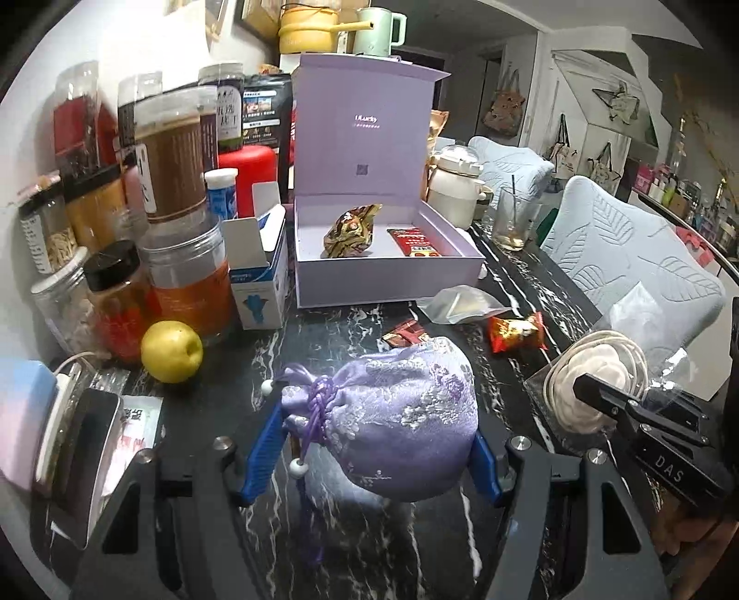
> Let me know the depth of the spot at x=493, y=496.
6 cm
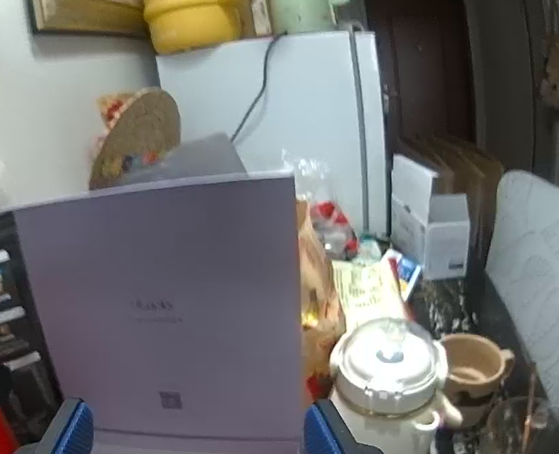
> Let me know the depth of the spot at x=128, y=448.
34 cm
